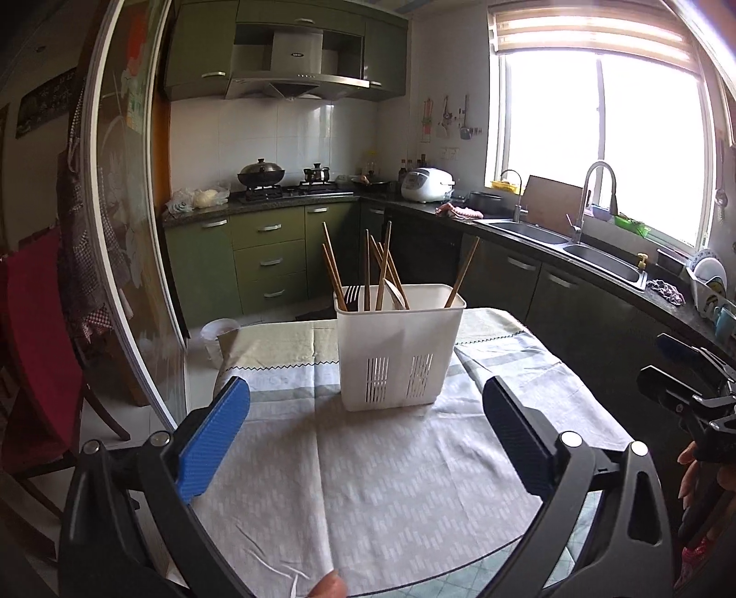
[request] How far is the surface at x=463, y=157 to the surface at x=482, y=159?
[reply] Just about 15.3 centimeters.
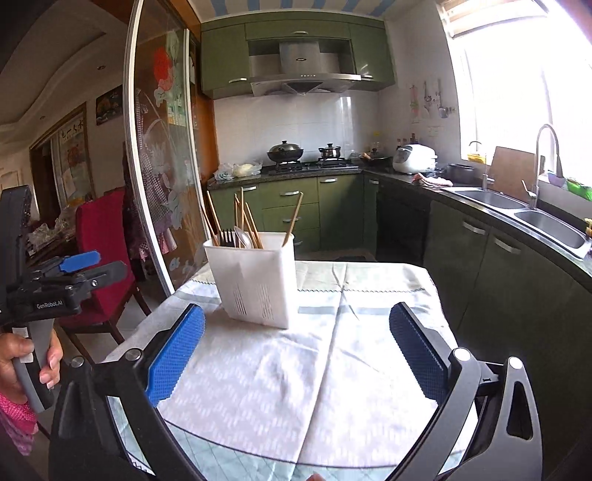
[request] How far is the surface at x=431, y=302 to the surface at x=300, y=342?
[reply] Just about 26.6 centimeters.
